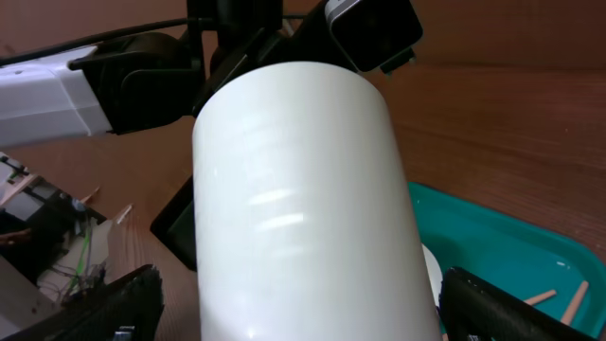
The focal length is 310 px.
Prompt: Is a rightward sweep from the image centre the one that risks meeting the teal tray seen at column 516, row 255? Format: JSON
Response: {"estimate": "yes"}

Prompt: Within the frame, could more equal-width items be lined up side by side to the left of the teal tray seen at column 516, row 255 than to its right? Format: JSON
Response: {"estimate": "yes"}

